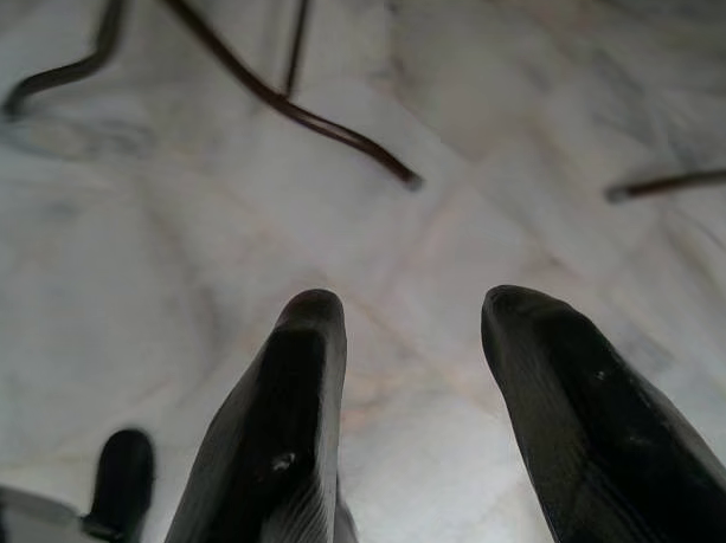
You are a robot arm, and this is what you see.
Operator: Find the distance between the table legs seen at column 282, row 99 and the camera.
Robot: The table legs seen at column 282, row 99 sits about 633 millimetres away.
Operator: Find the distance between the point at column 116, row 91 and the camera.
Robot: The point at column 116, row 91 sits about 799 millimetres away.
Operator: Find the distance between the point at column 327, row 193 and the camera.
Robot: The point at column 327, row 193 sits about 751 millimetres away.
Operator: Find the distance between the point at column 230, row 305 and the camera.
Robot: The point at column 230, row 305 sits about 672 millimetres away.
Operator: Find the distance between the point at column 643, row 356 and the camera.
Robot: The point at column 643, row 356 sits about 738 millimetres away.
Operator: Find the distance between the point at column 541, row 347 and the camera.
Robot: The point at column 541, row 347 sits about 71 millimetres away.
